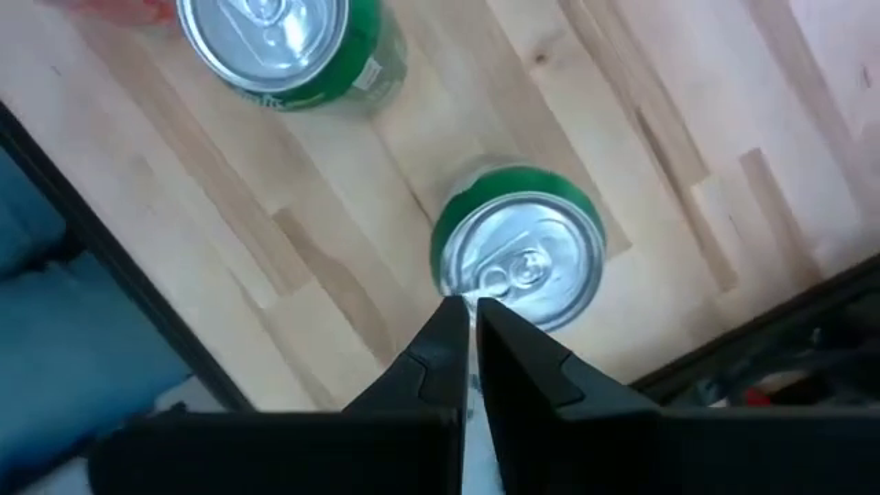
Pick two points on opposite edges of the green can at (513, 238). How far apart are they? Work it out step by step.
True span ~ 5.9 cm
Edge pixels: (441, 212), (601, 270)
Span in the image = sqrt((601 - 441)**2 + (270 - 212)**2) = 170 px
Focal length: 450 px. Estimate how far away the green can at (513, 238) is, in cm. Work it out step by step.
Distance = focal length * true span / span in the image = 450 * 5.9 / 170 = 15.6 cm
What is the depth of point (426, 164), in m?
0.27
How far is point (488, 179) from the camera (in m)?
0.16
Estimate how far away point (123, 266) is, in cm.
29.2
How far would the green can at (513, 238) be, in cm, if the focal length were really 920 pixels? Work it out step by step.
Distance = focal length * true span / span in the image = 920 * 5.9 / 170 = 31.9 cm
